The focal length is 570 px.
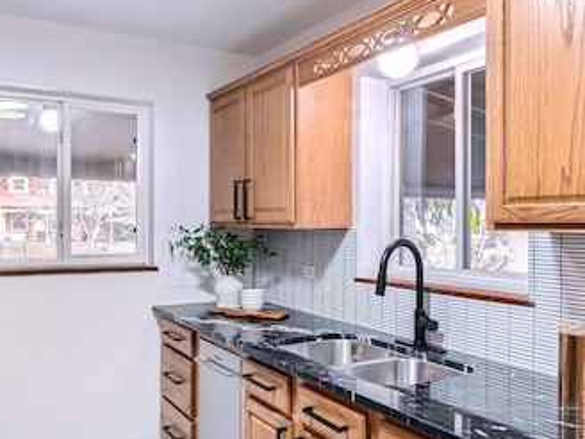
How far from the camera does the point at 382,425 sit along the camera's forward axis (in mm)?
1619

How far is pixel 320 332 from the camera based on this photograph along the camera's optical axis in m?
2.56

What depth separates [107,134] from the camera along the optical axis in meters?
3.30

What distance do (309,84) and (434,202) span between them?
79cm

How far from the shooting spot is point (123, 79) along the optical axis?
326 cm

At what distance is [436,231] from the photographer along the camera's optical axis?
2.59 m

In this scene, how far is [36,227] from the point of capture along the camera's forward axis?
3.08 metres

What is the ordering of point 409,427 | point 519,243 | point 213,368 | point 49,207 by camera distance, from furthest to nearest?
1. point 49,207
2. point 213,368
3. point 519,243
4. point 409,427

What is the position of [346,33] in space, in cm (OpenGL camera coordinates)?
(22, 75, -232)

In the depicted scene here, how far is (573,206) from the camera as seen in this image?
1.47m

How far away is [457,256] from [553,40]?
1.14 meters

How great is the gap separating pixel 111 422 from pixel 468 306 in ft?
6.99

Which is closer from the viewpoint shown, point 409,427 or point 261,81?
point 409,427

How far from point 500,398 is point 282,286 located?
190cm

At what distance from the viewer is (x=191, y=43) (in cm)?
343

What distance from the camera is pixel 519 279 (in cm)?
217

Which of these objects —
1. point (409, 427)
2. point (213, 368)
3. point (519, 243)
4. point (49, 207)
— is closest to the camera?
point (409, 427)

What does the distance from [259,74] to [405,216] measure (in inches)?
40.7

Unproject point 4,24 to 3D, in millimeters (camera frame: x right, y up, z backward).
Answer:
(-1481, 1003, -2943)

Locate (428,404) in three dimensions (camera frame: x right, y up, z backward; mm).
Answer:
(371, -503, -1557)

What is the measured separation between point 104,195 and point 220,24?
3.80 ft

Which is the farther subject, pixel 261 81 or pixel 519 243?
pixel 261 81

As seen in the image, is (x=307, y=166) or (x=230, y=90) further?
(x=230, y=90)
